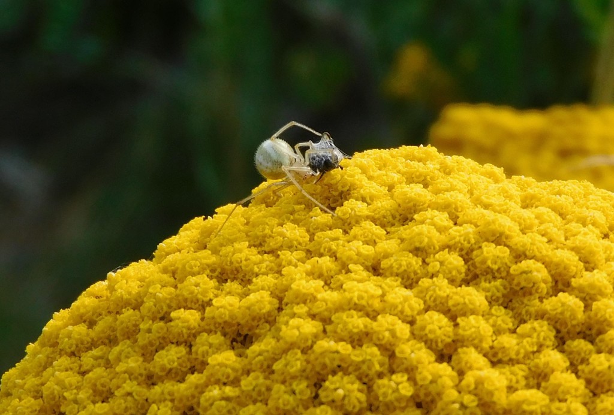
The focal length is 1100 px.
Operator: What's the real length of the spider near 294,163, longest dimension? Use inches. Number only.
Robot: 0.5
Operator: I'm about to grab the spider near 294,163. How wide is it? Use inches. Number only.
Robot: 0.3
